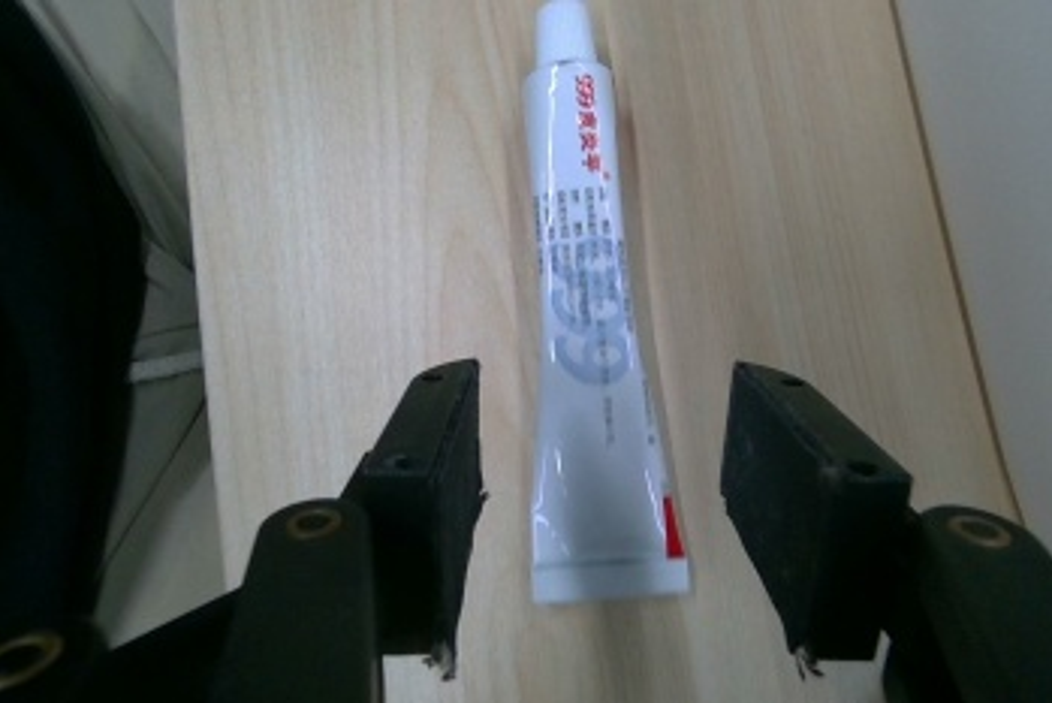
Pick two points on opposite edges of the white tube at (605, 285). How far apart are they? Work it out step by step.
Real span: about 11.7 cm
Edges: (603, 67), (610, 598)
Span in pixels = sqrt((610 - 603)^2 + (598 - 67)^2) = 531 px
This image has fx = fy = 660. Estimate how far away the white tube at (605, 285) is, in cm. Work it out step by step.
Depth = focal length * real span / span in pixels = 660 * 11.7 / 531 = 14.5 cm
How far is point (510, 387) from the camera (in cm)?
15.7
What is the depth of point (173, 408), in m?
0.261
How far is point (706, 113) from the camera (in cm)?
16.2
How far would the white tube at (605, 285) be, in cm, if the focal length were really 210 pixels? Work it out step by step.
Depth = focal length * real span / span in pixels = 210 * 11.7 / 531 = 4.6 cm
